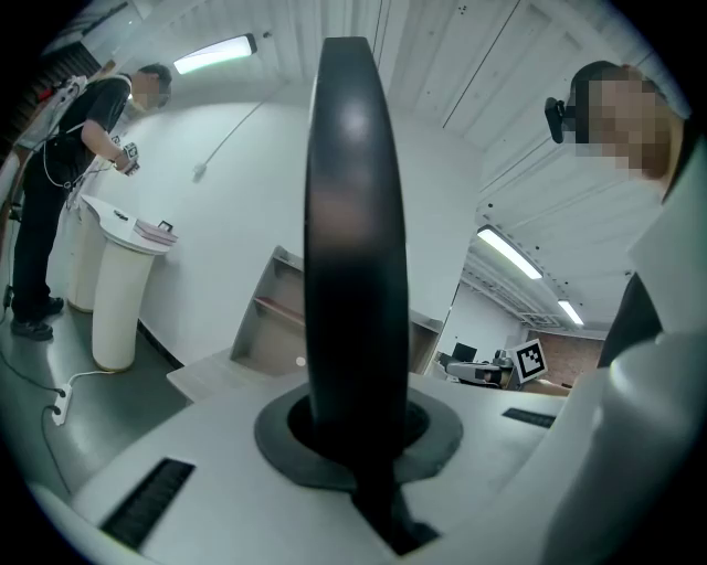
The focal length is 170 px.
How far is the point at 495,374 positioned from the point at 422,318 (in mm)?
646

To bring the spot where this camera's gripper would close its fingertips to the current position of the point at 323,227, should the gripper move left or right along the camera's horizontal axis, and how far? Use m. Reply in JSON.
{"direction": "left", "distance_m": 0.017}

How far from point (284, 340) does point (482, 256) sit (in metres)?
3.448

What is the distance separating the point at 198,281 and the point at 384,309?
122.2 centimetres

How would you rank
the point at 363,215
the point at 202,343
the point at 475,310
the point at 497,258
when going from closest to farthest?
the point at 363,215
the point at 202,343
the point at 497,258
the point at 475,310

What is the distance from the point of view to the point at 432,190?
955mm

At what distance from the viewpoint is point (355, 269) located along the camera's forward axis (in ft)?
0.152

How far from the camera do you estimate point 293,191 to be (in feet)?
2.963

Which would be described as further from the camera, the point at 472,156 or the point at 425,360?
the point at 472,156

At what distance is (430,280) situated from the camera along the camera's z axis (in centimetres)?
89.4

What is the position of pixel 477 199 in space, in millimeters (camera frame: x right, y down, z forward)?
(915, -616, 991)

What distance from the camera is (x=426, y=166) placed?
973mm

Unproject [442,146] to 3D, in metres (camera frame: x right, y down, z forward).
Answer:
(0.702, -1.083, 1.012)

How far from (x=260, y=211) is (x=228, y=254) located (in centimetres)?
31.7

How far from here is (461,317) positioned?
3347mm

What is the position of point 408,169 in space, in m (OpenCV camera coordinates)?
(0.359, -0.750, 0.953)

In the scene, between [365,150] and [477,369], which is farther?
[477,369]

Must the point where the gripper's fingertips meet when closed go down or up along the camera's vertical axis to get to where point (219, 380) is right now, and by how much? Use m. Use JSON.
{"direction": "down", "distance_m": 0.333}

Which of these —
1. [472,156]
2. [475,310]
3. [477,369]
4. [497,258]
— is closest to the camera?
[477,369]

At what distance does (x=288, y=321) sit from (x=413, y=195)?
103.3 centimetres

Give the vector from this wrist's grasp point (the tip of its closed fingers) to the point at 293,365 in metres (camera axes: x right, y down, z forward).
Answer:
(-0.329, 0.392, 0.694)

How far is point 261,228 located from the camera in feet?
2.842

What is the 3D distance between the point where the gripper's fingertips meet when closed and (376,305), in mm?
80

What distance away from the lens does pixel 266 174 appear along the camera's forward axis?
2.948 ft

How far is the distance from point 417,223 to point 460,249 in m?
0.327

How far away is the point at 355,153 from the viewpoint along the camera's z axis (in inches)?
1.95
